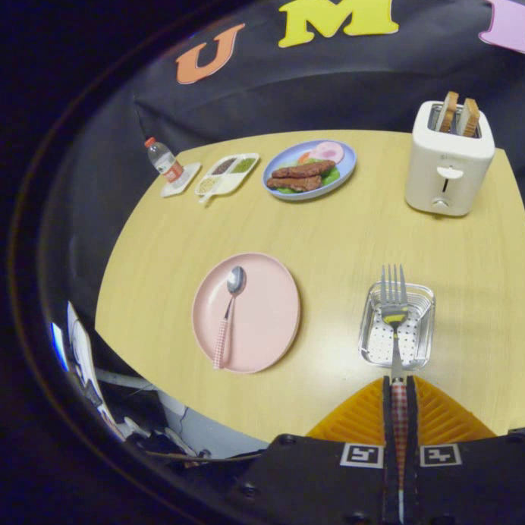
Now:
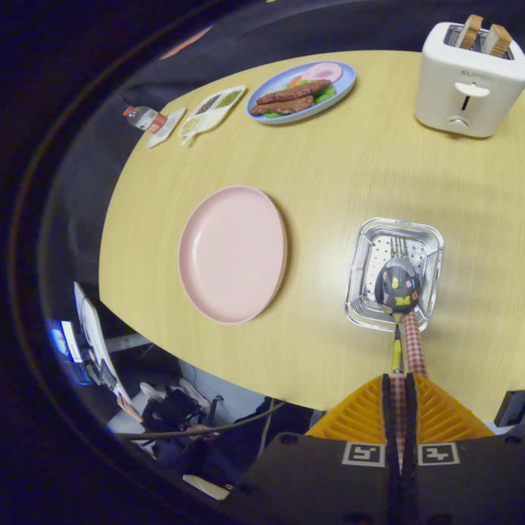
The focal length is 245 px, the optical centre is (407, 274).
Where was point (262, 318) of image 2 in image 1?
[271, 371]
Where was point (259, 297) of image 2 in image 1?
[270, 352]
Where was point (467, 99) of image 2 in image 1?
[446, 181]
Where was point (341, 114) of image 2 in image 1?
[345, 197]
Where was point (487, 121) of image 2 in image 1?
[463, 199]
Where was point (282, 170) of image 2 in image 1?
[295, 243]
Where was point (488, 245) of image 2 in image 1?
[472, 307]
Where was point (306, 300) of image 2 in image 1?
[315, 357]
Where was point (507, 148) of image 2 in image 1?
[482, 224]
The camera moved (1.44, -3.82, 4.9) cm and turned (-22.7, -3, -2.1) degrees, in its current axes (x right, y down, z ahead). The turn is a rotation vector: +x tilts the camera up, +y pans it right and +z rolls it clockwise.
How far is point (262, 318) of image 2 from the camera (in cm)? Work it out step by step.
In image 1: (271, 371)
Lens distortion: too large to triangulate
Depth ≈ 28.4 cm
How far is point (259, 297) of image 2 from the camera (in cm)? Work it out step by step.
In image 1: (270, 352)
Lens distortion: too large to triangulate
Depth ≈ 27.8 cm
